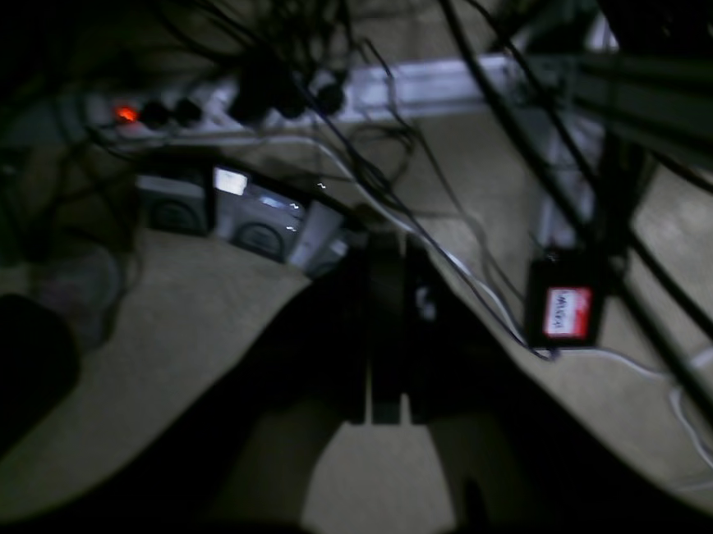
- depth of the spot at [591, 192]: 49.9 cm
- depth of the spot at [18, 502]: 113.0 cm
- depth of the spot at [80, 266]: 68.4 cm
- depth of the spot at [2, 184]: 61.2 cm
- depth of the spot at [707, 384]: 68.9 cm
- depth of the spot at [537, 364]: 73.2 cm
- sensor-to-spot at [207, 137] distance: 60.9 cm
